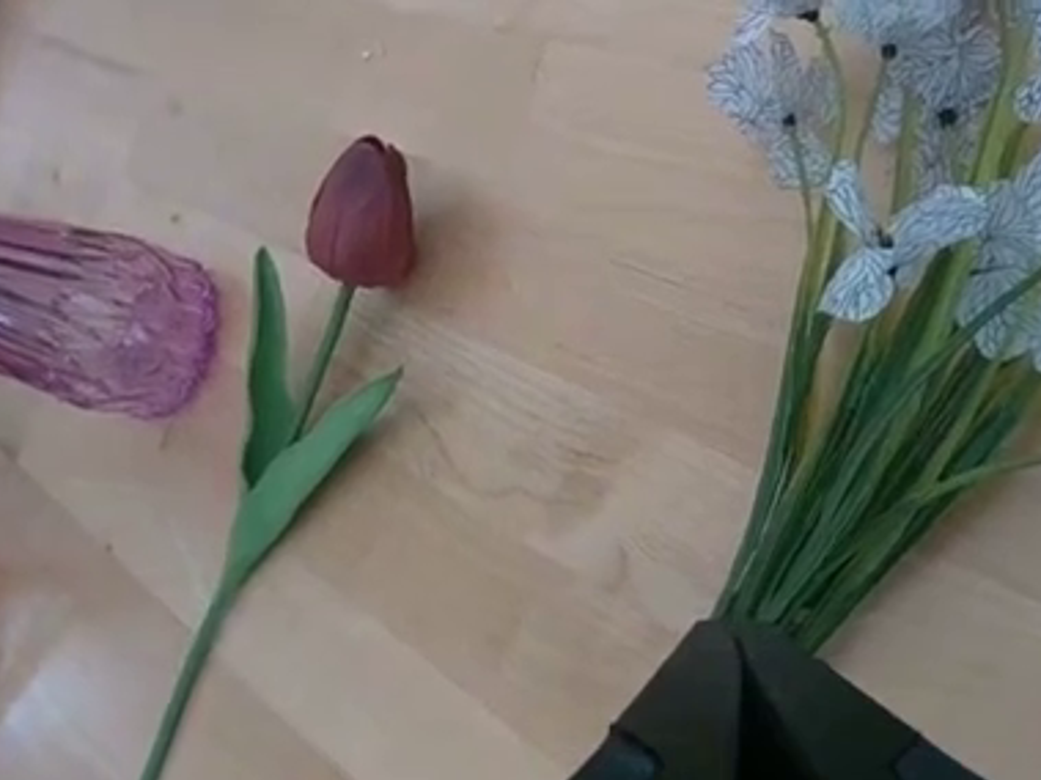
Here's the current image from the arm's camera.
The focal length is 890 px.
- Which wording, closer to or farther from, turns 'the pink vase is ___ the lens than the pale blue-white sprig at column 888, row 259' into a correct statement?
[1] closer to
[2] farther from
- 2
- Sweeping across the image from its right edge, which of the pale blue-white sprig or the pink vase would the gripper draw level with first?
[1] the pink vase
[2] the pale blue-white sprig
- 2
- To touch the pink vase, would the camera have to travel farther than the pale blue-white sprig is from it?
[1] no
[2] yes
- 2
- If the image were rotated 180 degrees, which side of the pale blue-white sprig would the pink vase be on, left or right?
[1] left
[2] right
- 2
